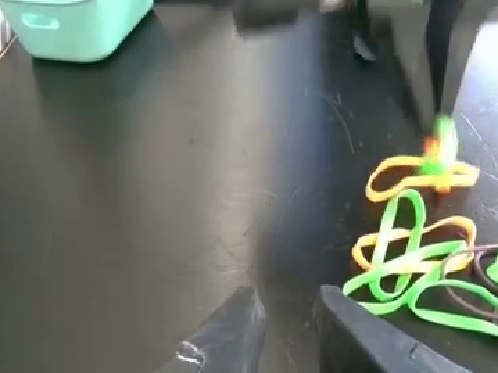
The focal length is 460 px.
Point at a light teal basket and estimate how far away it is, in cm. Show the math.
Pixel: (74, 21)
Opposite edges: (10, 24), (136, 24)
Apparent size = 136 - 10 = 126 px
True size ≈ 11.0 cm
Distance from the camera = focal length · true size / apparent size = 460 · 11.0 / 126 = 40.2 cm
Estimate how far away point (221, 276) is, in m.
0.251
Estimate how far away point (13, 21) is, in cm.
38.5
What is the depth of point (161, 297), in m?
0.244
